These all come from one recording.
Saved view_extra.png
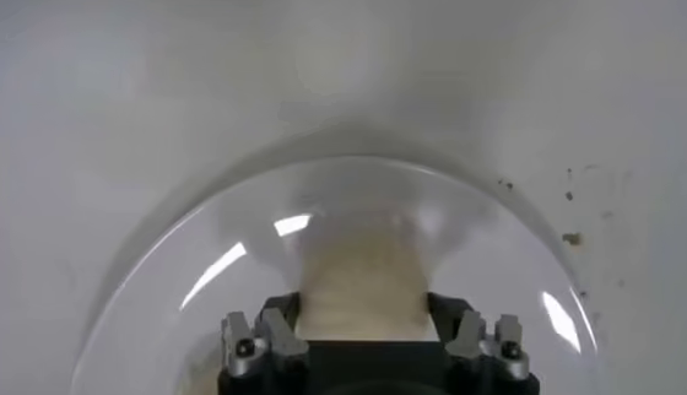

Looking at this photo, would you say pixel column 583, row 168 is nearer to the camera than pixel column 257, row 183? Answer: no
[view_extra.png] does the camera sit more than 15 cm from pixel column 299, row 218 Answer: yes
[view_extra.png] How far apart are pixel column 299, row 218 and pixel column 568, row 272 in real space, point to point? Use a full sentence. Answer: In the real scene, pixel column 299, row 218 and pixel column 568, row 272 are separated by 18.6 cm, point to point.
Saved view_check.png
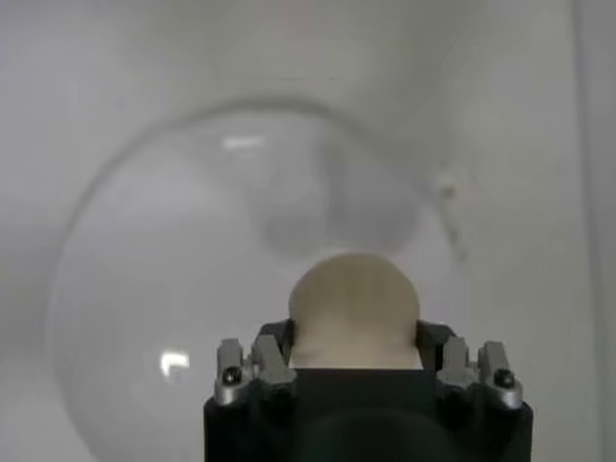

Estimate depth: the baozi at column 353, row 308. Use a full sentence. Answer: Relative to the camera, the baozi at column 353, row 308 sits at a depth of 22.5 cm.
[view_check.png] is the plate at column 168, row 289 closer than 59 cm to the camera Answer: yes
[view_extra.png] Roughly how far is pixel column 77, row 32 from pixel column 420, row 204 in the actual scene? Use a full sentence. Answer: The distance from pixel column 77, row 32 to pixel column 420, row 204 is 23.8 cm.
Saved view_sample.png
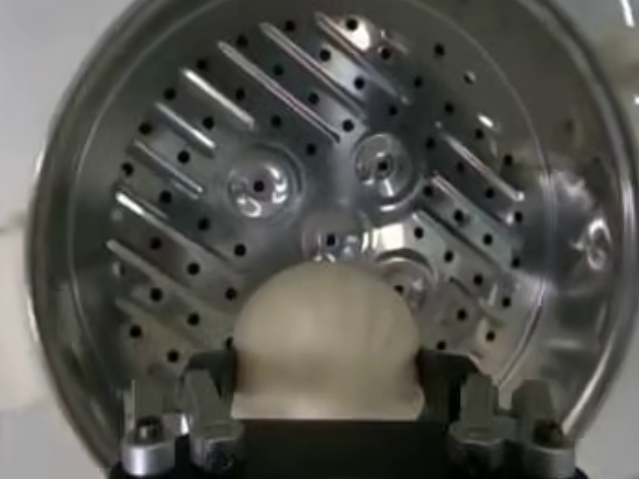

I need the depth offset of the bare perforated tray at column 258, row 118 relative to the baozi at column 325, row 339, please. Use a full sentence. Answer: Seen from the camera, the bare perforated tray at column 258, row 118 lies further off than the baozi at column 325, row 339 by about 9.6 cm.
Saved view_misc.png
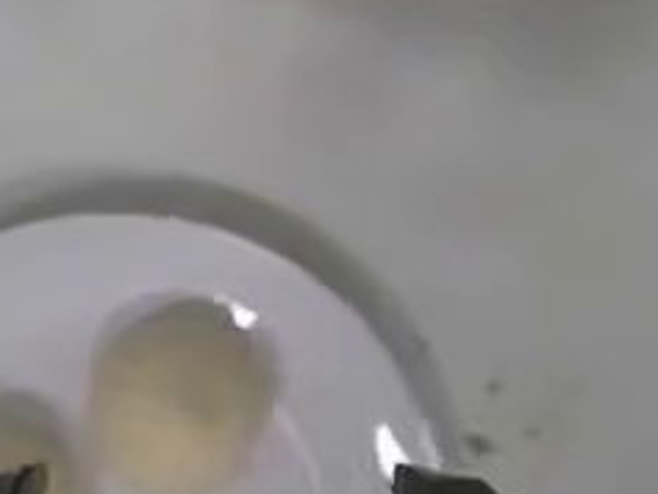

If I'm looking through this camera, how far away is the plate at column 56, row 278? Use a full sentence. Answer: The plate at column 56, row 278 is at a depth of 38.3 cm.
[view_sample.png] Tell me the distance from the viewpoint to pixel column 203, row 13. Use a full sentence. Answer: The z-distance from the camera to pixel column 203, row 13 is 29.1 cm.
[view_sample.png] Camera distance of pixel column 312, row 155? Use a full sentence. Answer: Pixel column 312, row 155 is at a depth of 33.0 cm.
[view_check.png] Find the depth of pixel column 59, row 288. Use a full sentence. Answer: Pixel column 59, row 288 has a depth from the camera of 31.4 cm.
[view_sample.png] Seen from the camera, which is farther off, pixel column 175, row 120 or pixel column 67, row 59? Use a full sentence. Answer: As for pixel column 175, row 120 and pixel column 67, row 59, the farther away is pixel column 67, row 59.
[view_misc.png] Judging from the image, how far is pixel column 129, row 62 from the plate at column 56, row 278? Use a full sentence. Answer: A string stretched from pixel column 129, row 62 to the plate at column 56, row 278 would measure 10.5 cm.
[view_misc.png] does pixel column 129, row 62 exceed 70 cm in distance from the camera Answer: no
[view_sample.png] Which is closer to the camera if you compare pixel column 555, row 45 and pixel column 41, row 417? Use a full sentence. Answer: Comparing pixel column 555, row 45 with pixel column 41, row 417, the nearer to the camera is pixel column 555, row 45.
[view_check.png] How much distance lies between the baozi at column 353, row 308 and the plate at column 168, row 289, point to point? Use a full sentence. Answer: From the baozi at column 353, row 308 to the plate at column 168, row 289 it is 16.8 cm.
